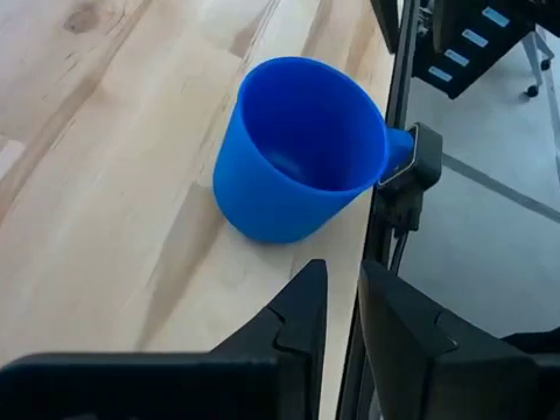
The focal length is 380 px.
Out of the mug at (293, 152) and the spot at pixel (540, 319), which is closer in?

mug at (293, 152)

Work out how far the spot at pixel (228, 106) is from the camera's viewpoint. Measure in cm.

30.0

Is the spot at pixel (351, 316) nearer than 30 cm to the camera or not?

yes

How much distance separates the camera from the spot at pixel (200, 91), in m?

0.296

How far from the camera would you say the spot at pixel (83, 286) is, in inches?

8.4

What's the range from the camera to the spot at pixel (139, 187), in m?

0.248

